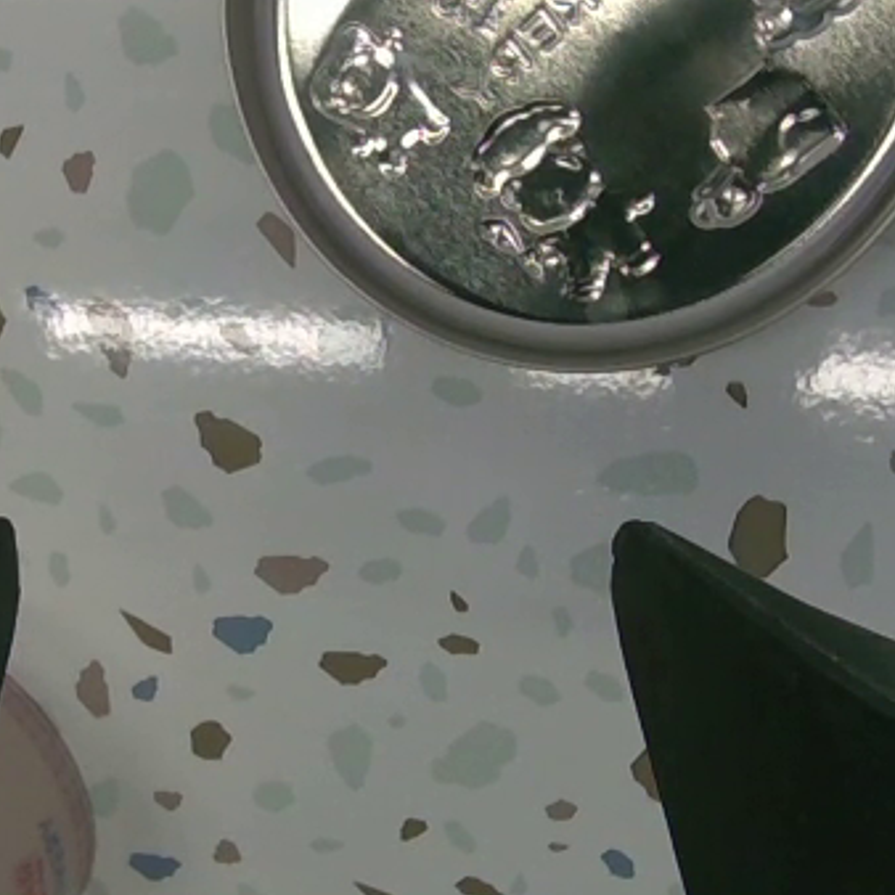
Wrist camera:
Which way is the embossed tin lid, left or right of the gripper jaws? Tell me briefly. Answer: Confirmed: right.
tcp to the embossed tin lid along the approach axis, how far
Answer in a sentence. Answer: It's 10.3cm.
